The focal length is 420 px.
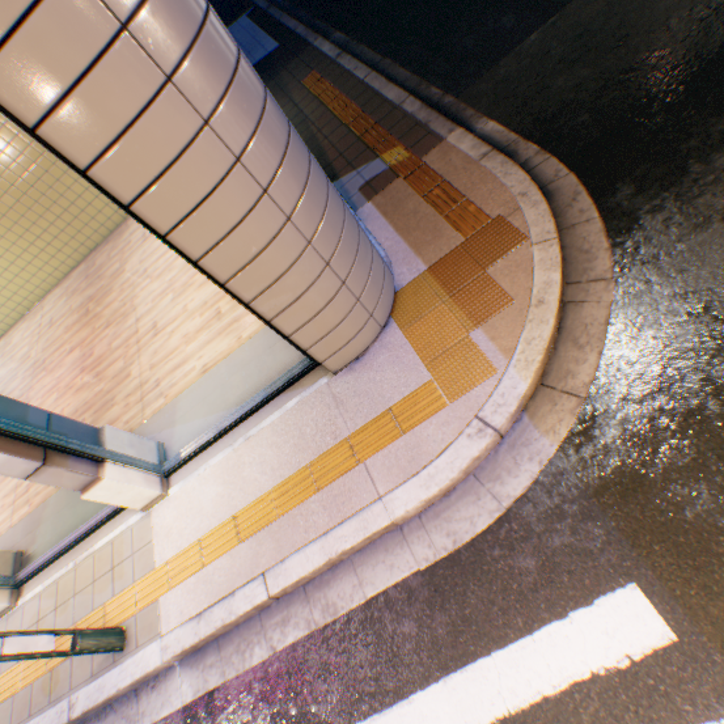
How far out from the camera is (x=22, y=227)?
891 cm

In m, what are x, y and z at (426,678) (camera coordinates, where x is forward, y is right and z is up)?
(3.07, 0.47, -2.37)

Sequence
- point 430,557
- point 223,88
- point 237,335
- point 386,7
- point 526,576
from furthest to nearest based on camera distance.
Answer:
point 386,7
point 237,335
point 430,557
point 526,576
point 223,88

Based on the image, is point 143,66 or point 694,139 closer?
point 143,66

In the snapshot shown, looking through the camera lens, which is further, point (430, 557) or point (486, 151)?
point (486, 151)

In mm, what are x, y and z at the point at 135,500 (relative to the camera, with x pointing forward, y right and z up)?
(4771, -2670, -1639)

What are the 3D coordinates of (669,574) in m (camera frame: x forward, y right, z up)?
(2.73, 1.97, -1.37)

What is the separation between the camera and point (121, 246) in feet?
30.1

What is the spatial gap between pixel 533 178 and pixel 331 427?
11.4 ft

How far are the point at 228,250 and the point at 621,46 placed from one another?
5172mm

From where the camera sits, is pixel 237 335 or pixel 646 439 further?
pixel 237 335

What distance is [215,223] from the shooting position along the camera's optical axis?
2880mm

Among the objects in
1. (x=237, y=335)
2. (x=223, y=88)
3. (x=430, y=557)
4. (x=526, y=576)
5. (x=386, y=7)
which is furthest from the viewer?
(x=386, y=7)

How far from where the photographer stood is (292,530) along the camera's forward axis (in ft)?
12.8

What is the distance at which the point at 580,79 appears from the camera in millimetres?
5078

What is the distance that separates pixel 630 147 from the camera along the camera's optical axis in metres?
4.34

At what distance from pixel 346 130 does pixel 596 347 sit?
5.18 meters

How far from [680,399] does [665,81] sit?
3.49 m

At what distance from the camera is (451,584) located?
10.8ft

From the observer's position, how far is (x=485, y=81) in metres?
5.91

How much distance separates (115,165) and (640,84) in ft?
17.0

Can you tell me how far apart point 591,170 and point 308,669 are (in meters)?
5.44

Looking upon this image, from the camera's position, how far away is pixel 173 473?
505 centimetres
